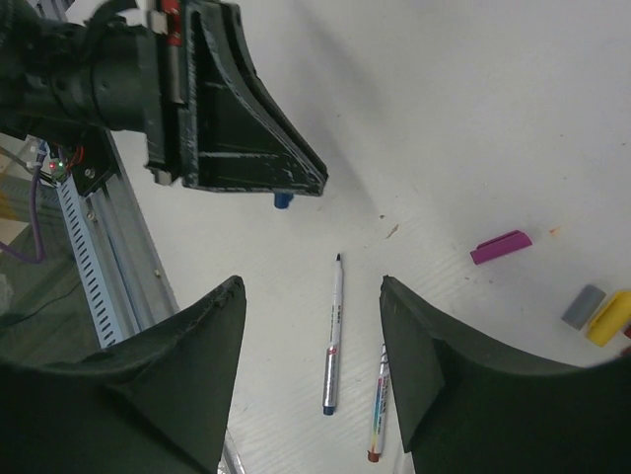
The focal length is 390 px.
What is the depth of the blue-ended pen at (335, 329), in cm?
32.3
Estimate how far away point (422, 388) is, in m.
0.092
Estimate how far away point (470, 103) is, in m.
0.318
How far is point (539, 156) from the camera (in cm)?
29.0
